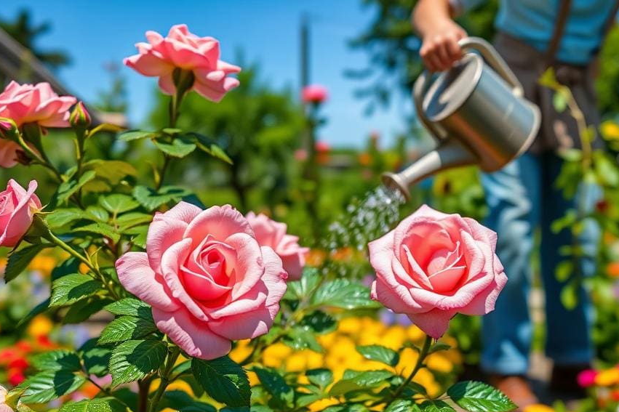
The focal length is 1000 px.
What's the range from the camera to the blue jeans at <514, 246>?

Approximately 2.47 m

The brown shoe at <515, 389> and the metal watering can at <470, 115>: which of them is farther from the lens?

The brown shoe

